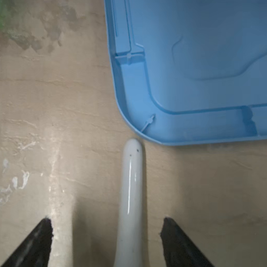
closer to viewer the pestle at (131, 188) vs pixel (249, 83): The pestle at (131, 188).
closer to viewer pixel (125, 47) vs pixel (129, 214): Pixel (129, 214).
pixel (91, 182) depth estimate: 12.0cm.
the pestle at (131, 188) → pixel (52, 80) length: 9.8cm.
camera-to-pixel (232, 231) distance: 12.4cm.
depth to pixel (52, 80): 13.2cm.
